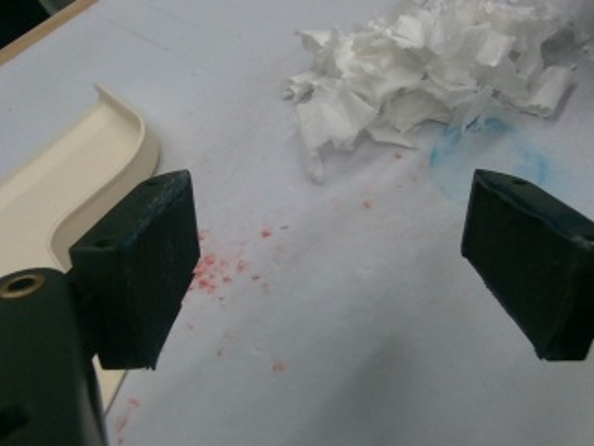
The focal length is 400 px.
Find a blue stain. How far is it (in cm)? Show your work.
Pixel: (494, 147)
Edge pixels: (431, 170), (540, 147)
Apparent span = √((540 - 431)² + (170 - 147)²) = 111 px
Actual span ≈ 4.5 cm
Distance from the camera = focal length · actual span / apparent span = 400 · 4.5 / 111 = 16.2 cm
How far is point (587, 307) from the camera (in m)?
0.075
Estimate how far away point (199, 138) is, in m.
0.225
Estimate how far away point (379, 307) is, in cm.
14.6
